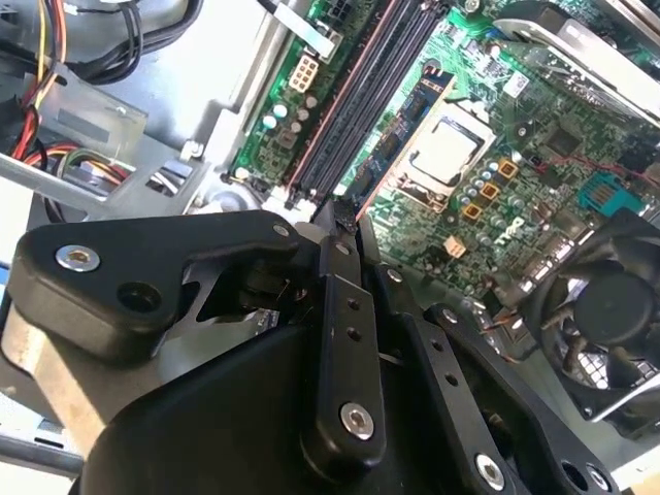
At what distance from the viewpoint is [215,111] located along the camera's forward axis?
0.275 m

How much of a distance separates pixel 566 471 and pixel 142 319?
0.275 ft

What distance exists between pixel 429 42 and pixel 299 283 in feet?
0.641

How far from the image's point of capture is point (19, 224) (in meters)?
0.135

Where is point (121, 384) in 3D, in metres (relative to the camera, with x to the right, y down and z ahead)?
(-0.033, 0.022, 0.065)

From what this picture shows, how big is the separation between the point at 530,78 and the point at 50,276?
0.277 meters

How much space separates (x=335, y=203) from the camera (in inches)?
6.00

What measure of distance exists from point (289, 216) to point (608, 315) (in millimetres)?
211

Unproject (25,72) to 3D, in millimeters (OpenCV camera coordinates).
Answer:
(-165, -94, 219)

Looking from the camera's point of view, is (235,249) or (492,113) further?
(492,113)

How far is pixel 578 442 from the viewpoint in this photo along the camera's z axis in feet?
0.279

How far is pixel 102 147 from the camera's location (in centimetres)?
22.6

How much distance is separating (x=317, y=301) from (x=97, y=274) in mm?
46

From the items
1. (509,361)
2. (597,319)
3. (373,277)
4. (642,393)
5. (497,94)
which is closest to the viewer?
(373,277)

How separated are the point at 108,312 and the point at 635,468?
9.92 inches

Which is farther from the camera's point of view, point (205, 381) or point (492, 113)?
point (492, 113)

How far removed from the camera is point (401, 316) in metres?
0.103

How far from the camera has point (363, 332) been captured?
0.085 m

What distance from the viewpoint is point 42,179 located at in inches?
7.30

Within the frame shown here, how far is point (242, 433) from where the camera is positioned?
0.198ft

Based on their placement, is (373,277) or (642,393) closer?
(373,277)

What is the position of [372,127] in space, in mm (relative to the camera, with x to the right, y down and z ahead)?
(28, -76, 261)

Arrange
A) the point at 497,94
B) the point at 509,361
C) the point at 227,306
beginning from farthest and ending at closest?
the point at 509,361
the point at 497,94
the point at 227,306
